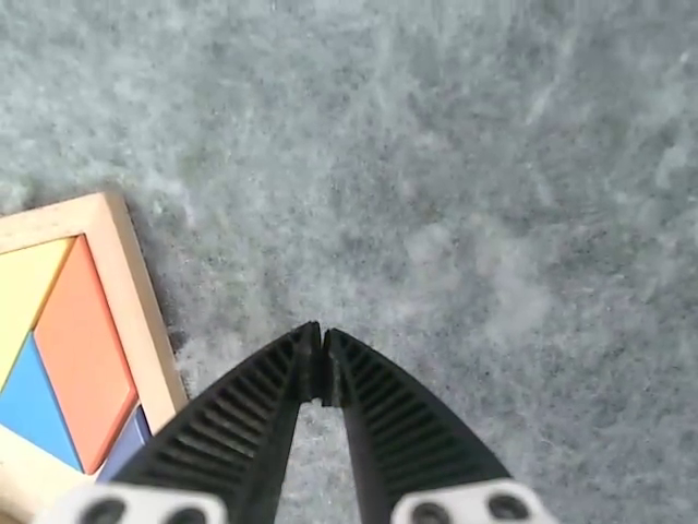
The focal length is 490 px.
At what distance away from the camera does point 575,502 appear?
15.0 cm

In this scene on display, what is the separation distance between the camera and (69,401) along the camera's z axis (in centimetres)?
14.8

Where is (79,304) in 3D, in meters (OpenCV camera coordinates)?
(-0.081, 0.012, 0.142)

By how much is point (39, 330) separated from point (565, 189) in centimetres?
15.5

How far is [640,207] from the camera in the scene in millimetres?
132

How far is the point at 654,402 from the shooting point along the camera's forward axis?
142mm

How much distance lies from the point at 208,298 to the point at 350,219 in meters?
0.049

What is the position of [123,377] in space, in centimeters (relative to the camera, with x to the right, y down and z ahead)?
(-6.9, 3.4, 14.5)

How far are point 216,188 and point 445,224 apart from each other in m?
0.066

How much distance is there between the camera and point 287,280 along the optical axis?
0.145 meters

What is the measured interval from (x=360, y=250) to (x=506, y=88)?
0.058 metres

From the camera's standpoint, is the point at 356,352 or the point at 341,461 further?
the point at 341,461

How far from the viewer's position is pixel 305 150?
0.138 meters

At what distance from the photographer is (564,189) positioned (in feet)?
0.436

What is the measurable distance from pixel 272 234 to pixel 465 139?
0.198ft

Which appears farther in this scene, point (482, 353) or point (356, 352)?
point (482, 353)

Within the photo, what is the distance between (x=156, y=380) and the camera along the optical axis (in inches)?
5.72

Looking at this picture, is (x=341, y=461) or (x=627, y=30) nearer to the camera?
(x=627, y=30)

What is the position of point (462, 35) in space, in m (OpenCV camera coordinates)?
(0.027, -0.059, 0.128)

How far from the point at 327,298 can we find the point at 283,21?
0.252 feet

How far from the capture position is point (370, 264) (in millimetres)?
142
